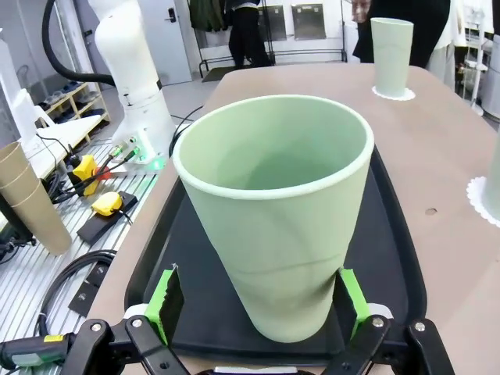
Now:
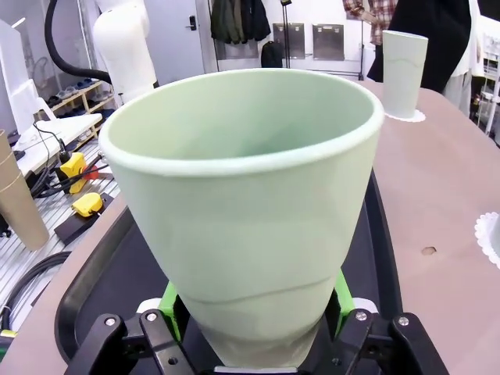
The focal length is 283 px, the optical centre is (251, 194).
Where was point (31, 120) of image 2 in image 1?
[33, 129]
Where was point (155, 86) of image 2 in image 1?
[157, 84]
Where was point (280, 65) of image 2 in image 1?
[263, 49]
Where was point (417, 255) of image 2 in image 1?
[422, 215]
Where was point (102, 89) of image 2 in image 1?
[89, 90]
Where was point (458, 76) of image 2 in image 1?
[441, 49]
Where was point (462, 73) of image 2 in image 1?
[444, 46]
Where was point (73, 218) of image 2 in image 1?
[94, 219]
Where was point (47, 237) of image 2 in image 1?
[70, 241]
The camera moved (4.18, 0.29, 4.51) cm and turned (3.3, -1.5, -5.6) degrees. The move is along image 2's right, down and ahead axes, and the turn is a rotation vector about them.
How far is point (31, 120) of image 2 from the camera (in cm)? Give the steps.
Match in image 1: (33, 129)
Lens distortion: too large to triangulate
Depth ≈ 66.0 cm
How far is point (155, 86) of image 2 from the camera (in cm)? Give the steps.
Match in image 1: (157, 84)
Lens distortion: too large to triangulate
Depth ≈ 62.3 cm
